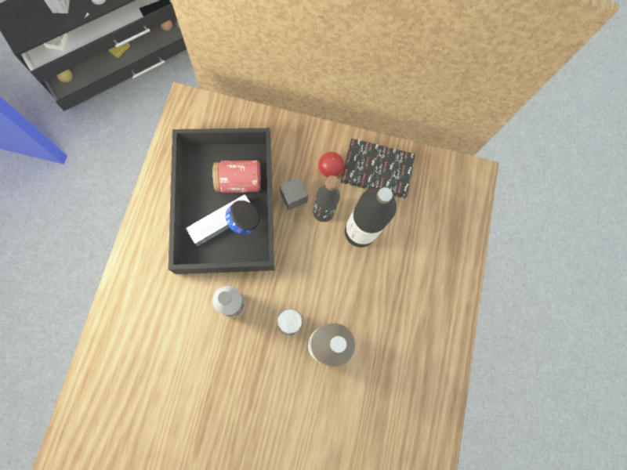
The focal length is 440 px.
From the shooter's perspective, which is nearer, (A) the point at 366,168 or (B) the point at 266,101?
(A) the point at 366,168

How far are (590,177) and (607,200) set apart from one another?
0.485 feet

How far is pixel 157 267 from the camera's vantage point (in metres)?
1.162

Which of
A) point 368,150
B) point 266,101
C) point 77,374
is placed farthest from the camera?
point 266,101

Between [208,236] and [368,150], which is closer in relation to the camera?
[208,236]

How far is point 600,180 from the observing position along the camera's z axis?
235.5cm

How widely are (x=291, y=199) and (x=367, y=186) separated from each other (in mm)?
220

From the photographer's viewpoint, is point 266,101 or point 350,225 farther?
point 266,101

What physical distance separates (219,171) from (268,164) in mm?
128

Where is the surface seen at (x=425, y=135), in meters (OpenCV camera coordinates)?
(0.388, -0.345, 1.524)

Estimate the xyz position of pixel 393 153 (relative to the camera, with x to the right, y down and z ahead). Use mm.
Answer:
(229, -231, 1258)

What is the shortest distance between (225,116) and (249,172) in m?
0.241

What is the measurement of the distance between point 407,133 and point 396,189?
0.396m

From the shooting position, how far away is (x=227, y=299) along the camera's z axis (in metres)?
0.991

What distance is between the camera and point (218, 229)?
115.9cm

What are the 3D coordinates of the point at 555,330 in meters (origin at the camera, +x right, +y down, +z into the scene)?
(1.171, 0.461, 2.139)

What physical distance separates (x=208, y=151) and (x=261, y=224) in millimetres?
262

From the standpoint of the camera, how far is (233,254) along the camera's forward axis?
3.875 feet

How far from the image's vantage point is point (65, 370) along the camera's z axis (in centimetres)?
195.0

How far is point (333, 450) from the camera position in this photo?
42.57 inches

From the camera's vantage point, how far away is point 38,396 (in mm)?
1916

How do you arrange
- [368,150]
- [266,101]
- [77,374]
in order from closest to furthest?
1. [77,374]
2. [368,150]
3. [266,101]

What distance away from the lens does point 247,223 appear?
111.6 centimetres
